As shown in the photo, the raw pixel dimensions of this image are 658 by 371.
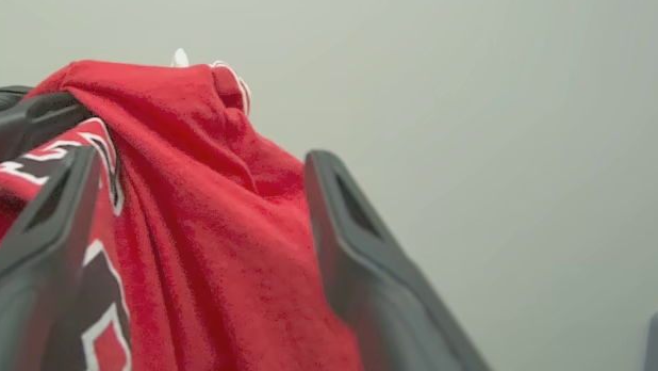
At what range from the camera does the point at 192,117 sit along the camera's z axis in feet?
0.505

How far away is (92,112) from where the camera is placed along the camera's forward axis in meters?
0.146

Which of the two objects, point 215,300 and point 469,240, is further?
point 469,240

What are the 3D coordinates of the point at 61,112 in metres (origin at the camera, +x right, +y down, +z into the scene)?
(-0.080, -0.022, 0.144)

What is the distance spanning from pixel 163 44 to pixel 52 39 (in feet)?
0.614

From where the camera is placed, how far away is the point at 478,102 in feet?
2.176

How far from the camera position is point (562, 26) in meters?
0.623

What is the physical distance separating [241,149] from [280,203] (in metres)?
0.021

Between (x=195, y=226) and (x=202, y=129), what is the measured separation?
0.031 meters

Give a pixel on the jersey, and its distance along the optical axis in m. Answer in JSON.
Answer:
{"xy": [211, 290], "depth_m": 0.143}

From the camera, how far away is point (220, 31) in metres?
0.670

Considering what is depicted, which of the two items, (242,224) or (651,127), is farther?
(651,127)

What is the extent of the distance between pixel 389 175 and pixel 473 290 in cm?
18.7

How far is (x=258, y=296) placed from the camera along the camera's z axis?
0.477ft

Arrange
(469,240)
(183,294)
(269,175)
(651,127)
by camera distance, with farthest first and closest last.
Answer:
(469,240) > (651,127) > (269,175) > (183,294)

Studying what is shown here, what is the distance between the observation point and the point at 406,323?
7.5 cm

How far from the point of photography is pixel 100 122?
0.470 feet

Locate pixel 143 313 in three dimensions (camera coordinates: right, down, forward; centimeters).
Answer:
(-5.0, 3.5, 13.7)
